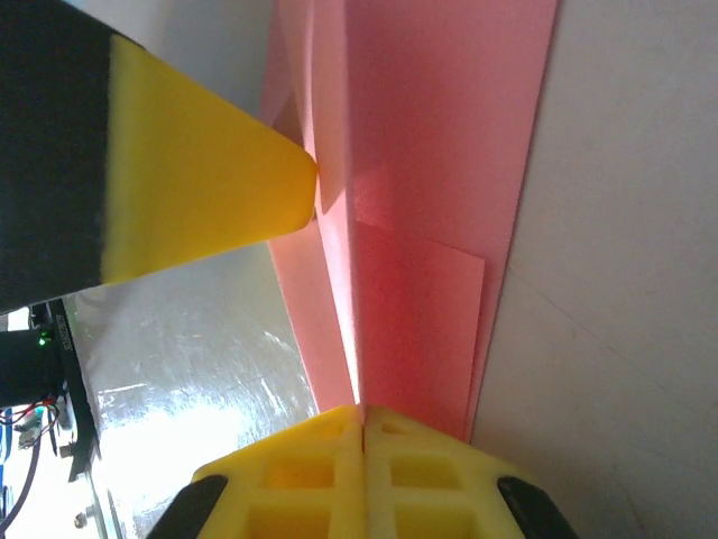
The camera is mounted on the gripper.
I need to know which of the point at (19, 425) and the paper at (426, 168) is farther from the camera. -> Ranking the point at (19, 425) and the paper at (426, 168) by depth, the farther comes out as the point at (19, 425).
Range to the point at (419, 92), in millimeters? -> The point at (419, 92) sits 98 mm from the camera.
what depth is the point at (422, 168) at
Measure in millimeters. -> The distance between the lens and the point at (422, 168) is 98 mm.
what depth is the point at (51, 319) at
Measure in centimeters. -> Measured from the camera, the point at (51, 319) is 38.6 cm away.
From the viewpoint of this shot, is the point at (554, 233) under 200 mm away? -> yes
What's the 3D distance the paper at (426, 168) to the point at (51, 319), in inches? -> The distance from the paper at (426, 168) to the point at (51, 319) is 16.2 in.
